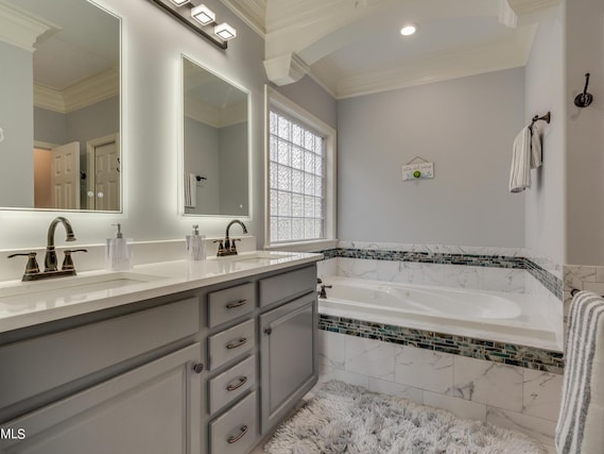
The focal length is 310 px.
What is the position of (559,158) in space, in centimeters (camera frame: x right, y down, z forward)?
(148, -39, 173)

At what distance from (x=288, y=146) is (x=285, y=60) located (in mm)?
801

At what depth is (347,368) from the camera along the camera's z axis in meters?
2.16

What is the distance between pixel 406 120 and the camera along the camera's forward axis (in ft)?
10.4

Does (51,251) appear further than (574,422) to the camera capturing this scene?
Yes

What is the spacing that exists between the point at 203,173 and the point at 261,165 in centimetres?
58

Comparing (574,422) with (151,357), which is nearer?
(574,422)

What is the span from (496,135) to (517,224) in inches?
32.7

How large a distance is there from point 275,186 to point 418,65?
6.13ft

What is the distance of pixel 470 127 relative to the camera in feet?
9.46

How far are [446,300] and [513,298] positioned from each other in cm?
51

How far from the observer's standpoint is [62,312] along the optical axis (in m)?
0.75

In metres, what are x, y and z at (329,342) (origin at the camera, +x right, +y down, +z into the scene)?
(0.20, 0.84, 2.25)

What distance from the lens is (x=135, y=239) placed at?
1.54 m

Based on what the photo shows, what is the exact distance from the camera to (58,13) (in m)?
1.29

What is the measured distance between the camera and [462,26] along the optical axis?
2493mm

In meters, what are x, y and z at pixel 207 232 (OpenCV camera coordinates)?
(-0.59, 0.03, 1.96)

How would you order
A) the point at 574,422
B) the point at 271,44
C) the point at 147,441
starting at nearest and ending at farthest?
the point at 574,422 → the point at 147,441 → the point at 271,44

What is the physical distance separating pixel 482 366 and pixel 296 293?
1.17m

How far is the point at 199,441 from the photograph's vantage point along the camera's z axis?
1113mm

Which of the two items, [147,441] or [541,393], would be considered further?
[541,393]

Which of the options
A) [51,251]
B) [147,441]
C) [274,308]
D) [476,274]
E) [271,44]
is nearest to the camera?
[147,441]

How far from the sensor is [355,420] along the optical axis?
1.73 m
